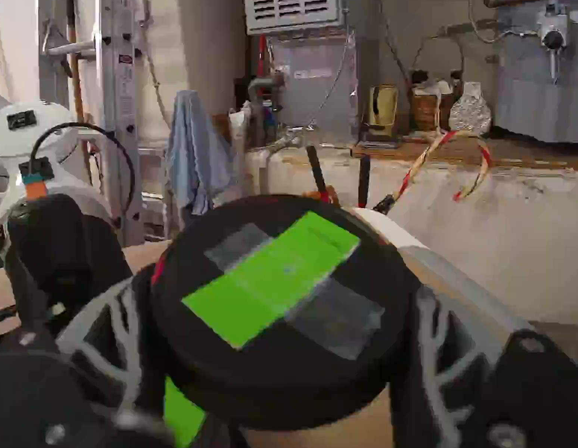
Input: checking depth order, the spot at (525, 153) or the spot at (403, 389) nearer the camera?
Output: The spot at (403, 389).
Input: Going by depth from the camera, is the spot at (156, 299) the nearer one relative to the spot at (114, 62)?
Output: Yes.
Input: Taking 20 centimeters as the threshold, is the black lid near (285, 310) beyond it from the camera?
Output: No.
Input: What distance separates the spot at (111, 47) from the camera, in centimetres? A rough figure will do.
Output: 106 centimeters.
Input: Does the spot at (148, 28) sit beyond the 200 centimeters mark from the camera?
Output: No.
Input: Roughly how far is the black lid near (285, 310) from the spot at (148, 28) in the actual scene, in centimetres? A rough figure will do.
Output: 159 centimeters.
